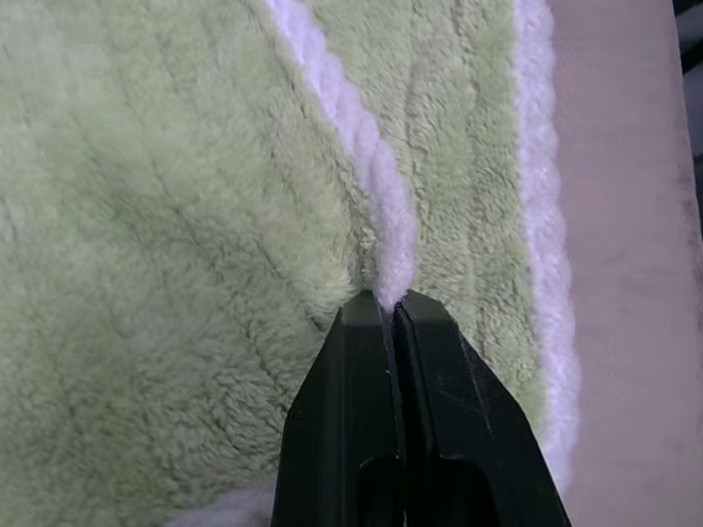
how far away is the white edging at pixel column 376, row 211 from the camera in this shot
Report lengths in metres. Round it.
~0.10 m
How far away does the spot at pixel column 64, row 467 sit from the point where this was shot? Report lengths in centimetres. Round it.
~9 cm
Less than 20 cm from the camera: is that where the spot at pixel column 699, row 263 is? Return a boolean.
true
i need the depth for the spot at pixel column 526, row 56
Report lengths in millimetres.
~110 mm
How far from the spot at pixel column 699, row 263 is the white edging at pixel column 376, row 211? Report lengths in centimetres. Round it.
~7 cm
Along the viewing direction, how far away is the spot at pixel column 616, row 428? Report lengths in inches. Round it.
~4 in
